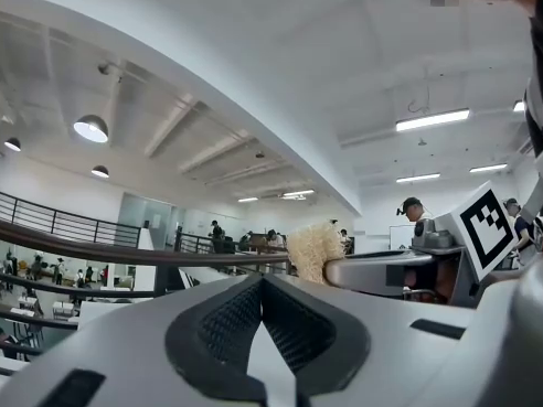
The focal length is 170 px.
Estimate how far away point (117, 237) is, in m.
4.609
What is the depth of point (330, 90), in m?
2.702
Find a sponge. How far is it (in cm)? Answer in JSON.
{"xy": [317, 252], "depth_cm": 16.9}
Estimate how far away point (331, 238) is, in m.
0.167
